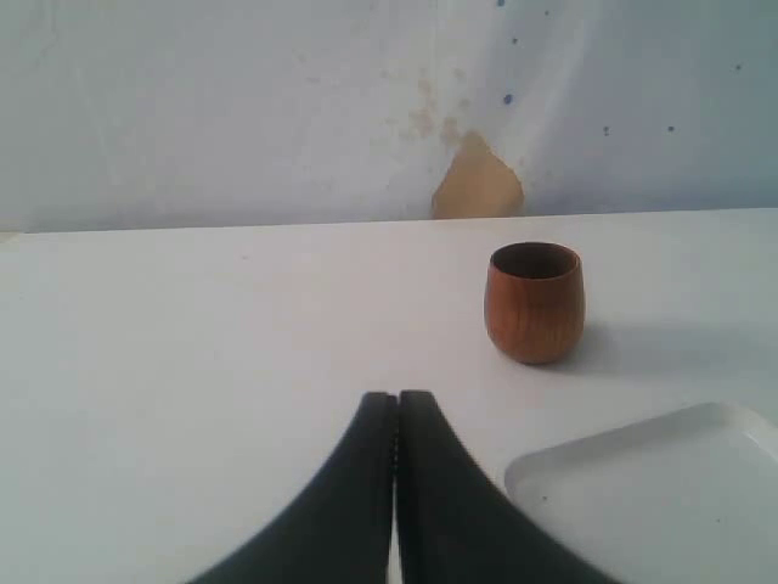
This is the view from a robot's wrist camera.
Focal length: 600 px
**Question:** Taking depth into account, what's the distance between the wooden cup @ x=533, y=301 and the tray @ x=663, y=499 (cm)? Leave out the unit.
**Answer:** 14.0

